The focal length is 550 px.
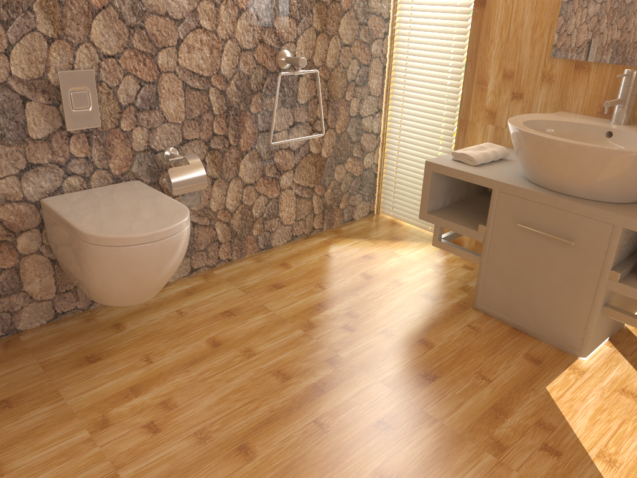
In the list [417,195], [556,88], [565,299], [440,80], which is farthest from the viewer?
[417,195]

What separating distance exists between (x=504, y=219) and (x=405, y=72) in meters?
1.13

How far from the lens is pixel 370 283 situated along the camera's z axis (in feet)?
8.25

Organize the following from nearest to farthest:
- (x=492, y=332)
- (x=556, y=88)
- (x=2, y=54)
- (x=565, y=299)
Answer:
(x=2, y=54), (x=565, y=299), (x=492, y=332), (x=556, y=88)

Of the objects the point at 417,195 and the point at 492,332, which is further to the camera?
the point at 417,195

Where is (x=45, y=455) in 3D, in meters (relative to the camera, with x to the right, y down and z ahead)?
(-0.76, 0.60, 1.54)

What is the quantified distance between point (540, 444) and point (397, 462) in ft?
1.47

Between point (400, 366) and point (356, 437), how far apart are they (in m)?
0.39

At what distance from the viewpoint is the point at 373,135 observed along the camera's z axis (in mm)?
3031

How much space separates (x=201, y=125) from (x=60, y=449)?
1.31 m

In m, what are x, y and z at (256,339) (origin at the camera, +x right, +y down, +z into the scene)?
(-0.23, 0.38, 2.08)

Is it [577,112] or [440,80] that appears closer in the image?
[577,112]

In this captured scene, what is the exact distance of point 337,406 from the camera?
176 centimetres

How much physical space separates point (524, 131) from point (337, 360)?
1059mm

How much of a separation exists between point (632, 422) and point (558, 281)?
0.52 meters

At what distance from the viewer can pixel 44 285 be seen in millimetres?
2042

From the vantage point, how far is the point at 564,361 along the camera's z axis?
202cm

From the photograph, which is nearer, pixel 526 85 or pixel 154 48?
pixel 154 48

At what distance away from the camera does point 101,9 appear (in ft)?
6.13

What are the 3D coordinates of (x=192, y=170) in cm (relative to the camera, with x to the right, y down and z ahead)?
(-49, -27, 216)

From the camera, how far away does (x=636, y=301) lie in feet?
7.45

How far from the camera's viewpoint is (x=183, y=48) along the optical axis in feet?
6.93

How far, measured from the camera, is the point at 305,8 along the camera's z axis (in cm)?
244
